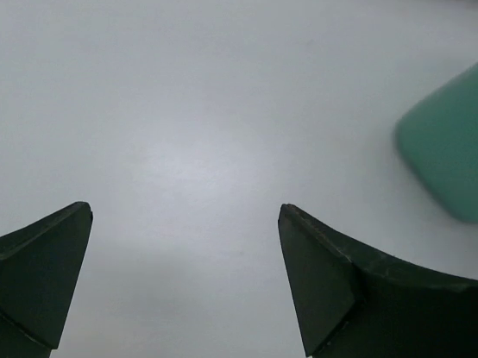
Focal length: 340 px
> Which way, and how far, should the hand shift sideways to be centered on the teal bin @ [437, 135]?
Right by 285 mm
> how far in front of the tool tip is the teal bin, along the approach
201 mm
